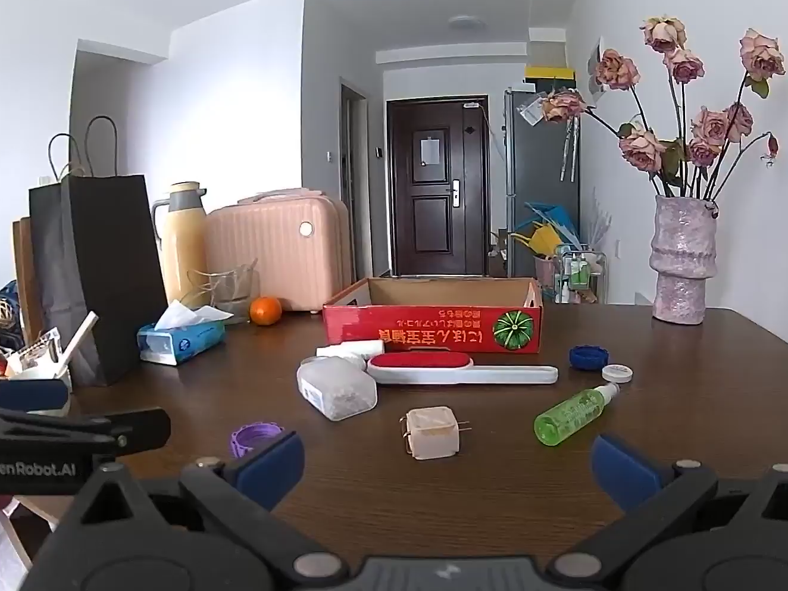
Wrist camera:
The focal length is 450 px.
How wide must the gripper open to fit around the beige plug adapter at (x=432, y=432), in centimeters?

Approximately 4.6 cm.

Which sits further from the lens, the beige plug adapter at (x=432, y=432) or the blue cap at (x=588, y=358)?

I think the blue cap.

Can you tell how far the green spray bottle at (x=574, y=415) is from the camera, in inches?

I'd estimate 16.0 in.

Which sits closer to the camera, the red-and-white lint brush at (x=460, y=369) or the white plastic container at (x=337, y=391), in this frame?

Pretty sure it's the white plastic container.

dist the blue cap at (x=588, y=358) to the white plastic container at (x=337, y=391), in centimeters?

Roughly 32.1 cm in a straight line.

